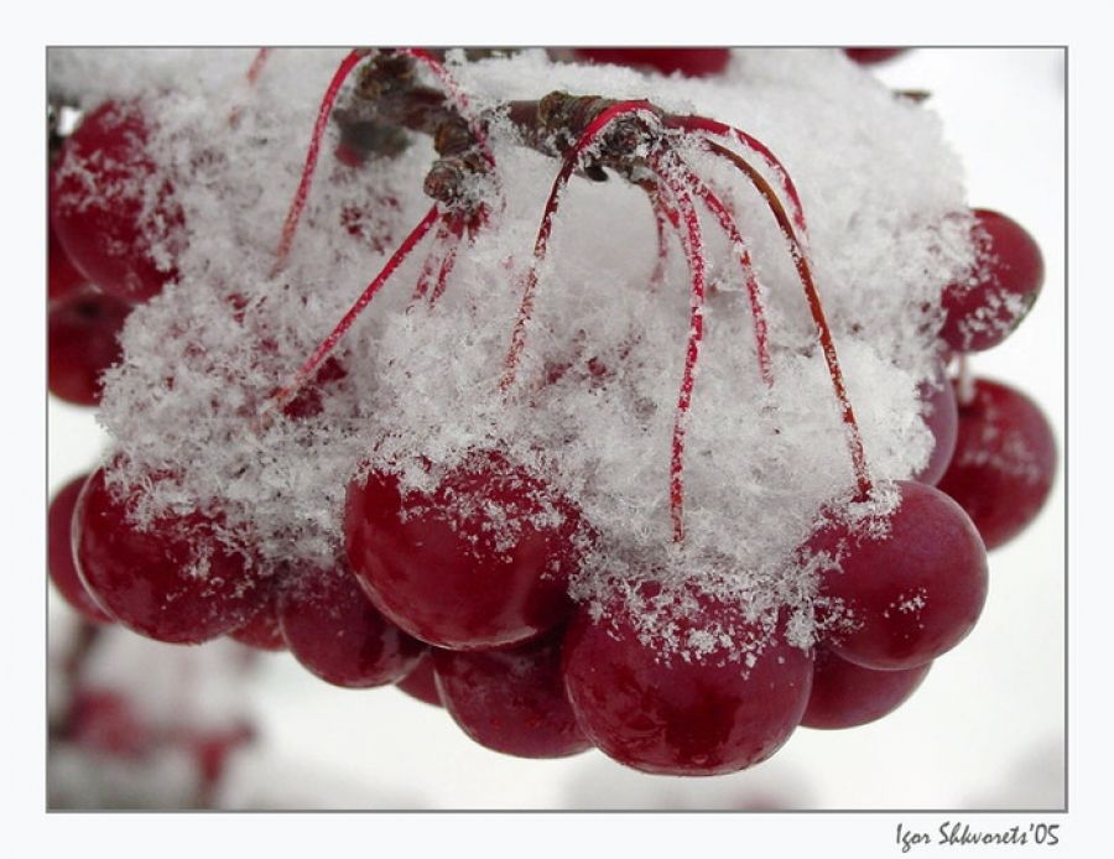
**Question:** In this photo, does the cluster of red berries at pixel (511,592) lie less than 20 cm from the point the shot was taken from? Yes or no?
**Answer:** yes

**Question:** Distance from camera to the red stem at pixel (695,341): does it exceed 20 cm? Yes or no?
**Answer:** no

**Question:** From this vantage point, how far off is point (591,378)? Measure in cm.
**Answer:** roughly 10.3 cm

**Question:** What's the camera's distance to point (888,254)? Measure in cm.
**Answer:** roughly 11.3 cm

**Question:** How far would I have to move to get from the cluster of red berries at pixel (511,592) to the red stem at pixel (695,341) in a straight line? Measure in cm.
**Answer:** roughly 1.8 cm

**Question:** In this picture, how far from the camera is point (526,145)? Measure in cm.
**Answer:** roughly 10.8 cm

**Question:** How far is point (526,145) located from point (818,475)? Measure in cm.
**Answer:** roughly 2.9 cm

